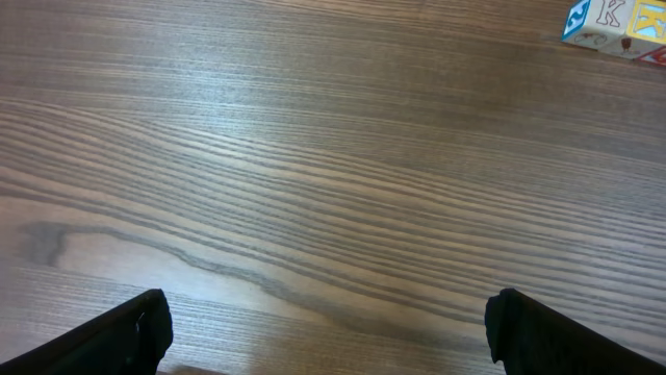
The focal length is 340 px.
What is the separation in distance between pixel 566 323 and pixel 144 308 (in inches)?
3.88

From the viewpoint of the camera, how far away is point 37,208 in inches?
12.48

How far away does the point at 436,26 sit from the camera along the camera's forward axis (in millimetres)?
288

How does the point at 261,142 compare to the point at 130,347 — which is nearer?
the point at 130,347

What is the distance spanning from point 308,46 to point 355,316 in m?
0.240

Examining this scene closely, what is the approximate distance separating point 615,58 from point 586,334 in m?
0.310

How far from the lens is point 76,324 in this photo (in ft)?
1.039

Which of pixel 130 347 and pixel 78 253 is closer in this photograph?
pixel 130 347

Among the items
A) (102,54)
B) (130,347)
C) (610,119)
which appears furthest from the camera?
(102,54)

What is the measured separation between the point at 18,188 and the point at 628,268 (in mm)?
551

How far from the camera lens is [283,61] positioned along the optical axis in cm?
29.8

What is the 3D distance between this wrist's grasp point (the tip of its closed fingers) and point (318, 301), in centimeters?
21.5

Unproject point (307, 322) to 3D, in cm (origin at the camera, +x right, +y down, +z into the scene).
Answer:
(-2.3, 11.9, 30.0)

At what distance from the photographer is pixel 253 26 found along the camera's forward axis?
0.982ft

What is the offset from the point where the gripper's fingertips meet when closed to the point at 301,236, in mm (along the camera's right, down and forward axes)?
(-28, 9, 204)

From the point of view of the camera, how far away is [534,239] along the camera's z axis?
0.284 metres

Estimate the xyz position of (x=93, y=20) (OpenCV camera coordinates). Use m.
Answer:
(-0.223, -0.156, 0.310)

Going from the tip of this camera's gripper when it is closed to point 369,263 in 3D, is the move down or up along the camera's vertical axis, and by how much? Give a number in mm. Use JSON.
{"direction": "down", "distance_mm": 31}

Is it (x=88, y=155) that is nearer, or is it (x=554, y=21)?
(x=554, y=21)

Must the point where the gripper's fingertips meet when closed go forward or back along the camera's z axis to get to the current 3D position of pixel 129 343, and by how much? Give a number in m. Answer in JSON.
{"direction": "back", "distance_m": 0.017}

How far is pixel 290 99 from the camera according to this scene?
29.8 cm

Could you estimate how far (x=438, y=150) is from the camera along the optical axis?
28.9 centimetres

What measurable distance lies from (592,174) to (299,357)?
0.976 ft

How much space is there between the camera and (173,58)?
305 mm

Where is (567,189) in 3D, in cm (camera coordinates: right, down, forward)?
(19.7, 0.1, 28.2)

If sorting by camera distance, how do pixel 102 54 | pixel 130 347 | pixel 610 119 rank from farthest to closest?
pixel 102 54, pixel 610 119, pixel 130 347

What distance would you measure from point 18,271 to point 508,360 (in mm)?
418
